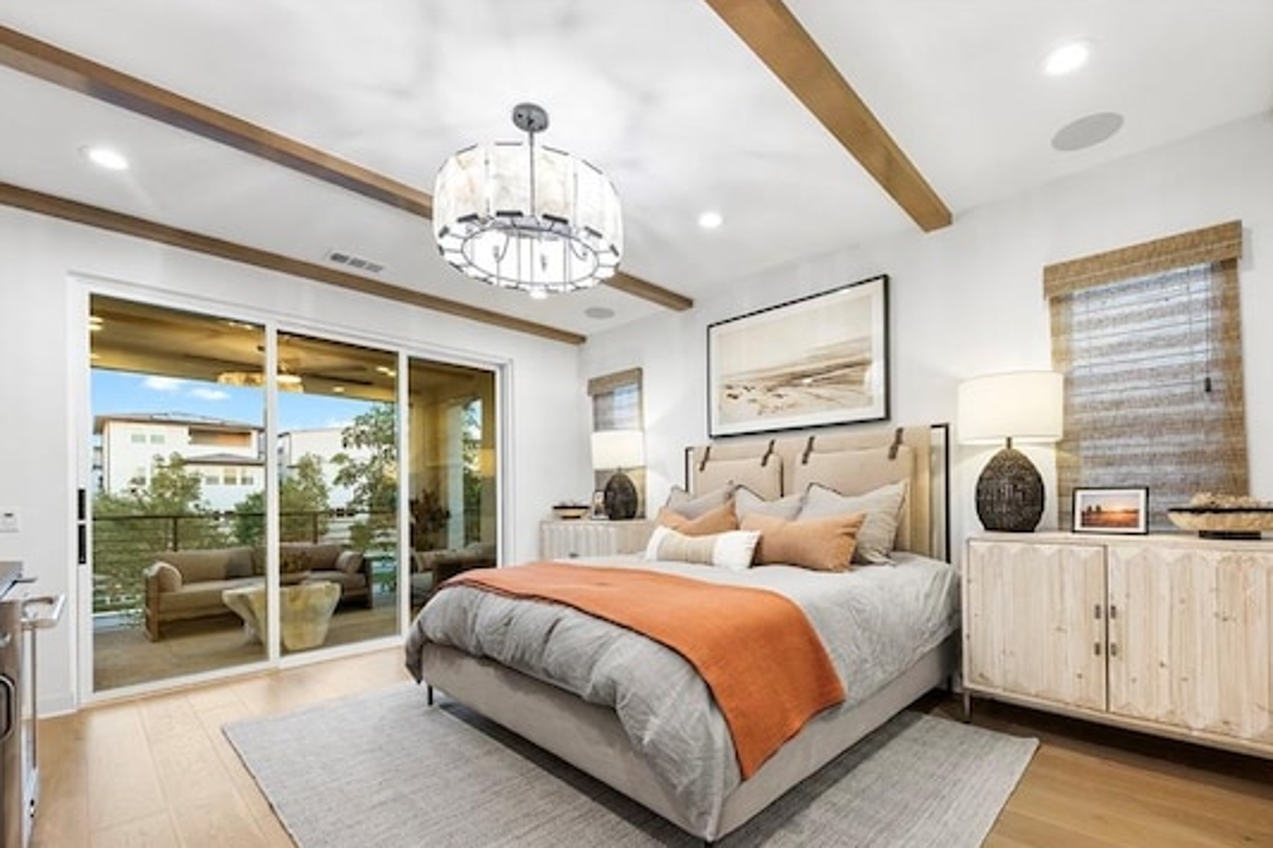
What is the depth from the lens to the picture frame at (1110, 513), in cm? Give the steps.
Edges: (1071, 510), (1149, 510)
Real size across the line of sight ≈ 36.0 cm
Size in pixels = 1149 − 1071 = 78 px
Focal length ≈ 580 px
Distance from the camera = focal length × real size / size in pixels = 580 × 36.0 / 78 = 267.7 cm
